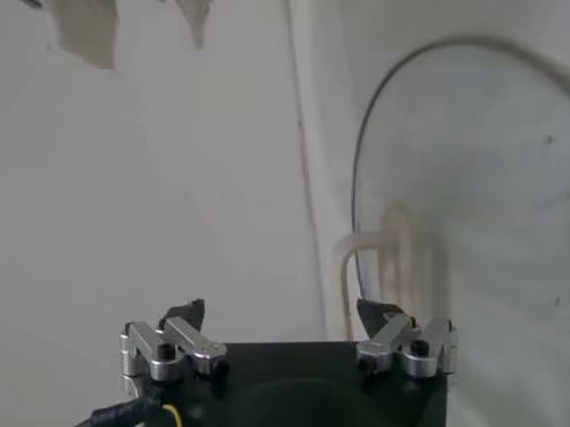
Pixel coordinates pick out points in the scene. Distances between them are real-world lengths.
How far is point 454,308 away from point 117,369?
1.701 feet

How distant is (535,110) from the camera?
16.0cm

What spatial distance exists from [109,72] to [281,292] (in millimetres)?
397

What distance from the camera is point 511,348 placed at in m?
0.196

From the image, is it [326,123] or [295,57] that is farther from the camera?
[295,57]

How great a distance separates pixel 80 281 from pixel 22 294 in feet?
0.274

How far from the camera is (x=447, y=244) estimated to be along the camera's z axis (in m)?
0.237

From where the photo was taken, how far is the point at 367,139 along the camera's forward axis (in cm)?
32.8

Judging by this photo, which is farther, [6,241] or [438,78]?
[6,241]

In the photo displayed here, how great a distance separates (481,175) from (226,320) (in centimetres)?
46.7

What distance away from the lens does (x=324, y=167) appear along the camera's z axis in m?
0.473

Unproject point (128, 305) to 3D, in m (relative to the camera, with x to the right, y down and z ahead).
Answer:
(-0.234, 0.137, 0.551)

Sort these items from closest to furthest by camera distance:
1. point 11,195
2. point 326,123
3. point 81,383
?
point 326,123, point 11,195, point 81,383

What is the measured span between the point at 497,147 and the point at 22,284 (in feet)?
1.954

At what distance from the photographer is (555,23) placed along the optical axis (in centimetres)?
14.6

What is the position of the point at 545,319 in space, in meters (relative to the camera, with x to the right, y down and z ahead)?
(0.114, 0.047, 0.173)

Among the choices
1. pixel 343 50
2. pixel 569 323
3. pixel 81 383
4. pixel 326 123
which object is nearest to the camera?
pixel 569 323

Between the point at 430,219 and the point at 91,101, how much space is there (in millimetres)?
456

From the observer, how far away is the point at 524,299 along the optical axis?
183 millimetres

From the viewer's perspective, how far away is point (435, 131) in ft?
0.754

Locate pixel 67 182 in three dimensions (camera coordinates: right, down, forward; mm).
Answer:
(-300, -42, 506)

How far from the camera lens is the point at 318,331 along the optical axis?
2.011 feet
